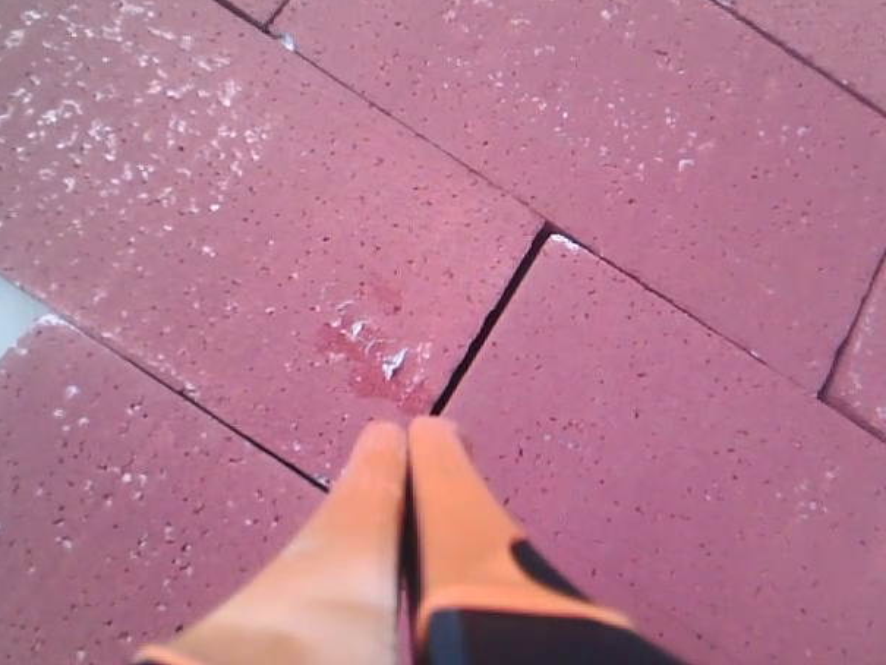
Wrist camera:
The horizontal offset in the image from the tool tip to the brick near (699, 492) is 3.8 inches right.
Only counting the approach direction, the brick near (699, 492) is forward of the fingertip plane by 4.1 inches.
